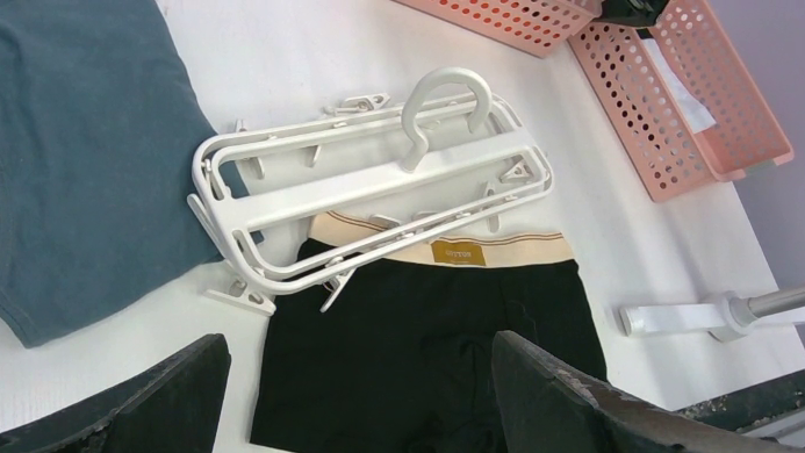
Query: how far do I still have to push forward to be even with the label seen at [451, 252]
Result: About 241 millimetres
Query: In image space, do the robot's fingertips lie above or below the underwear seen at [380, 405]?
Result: Above
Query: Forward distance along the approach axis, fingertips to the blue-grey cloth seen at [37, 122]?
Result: About 216 millimetres
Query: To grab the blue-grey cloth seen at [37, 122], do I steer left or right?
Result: Left
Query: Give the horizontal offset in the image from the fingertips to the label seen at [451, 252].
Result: 84 millimetres to the right
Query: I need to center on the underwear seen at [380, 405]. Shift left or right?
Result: Right
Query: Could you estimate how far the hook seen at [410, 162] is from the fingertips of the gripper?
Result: About 315 millimetres
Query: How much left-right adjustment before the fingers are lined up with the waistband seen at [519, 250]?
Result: 160 millimetres to the right
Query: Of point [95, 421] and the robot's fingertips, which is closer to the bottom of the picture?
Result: Point [95, 421]
